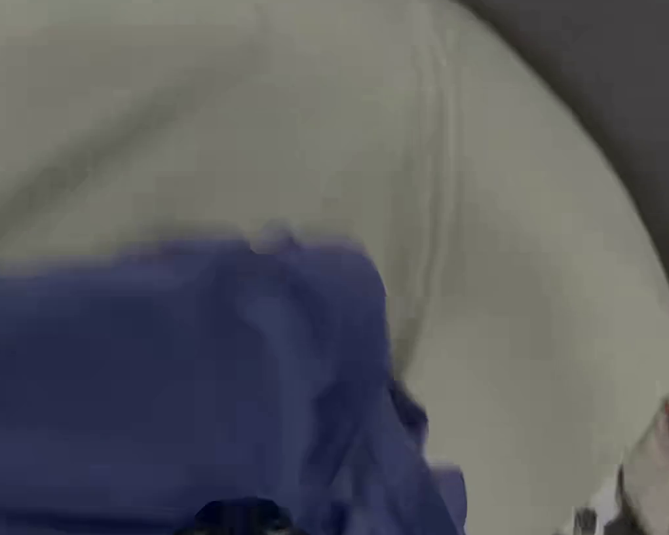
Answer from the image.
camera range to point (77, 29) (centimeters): 21.3
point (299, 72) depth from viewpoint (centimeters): 27.4
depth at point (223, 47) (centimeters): 25.6
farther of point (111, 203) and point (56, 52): point (56, 52)
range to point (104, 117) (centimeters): 17.6
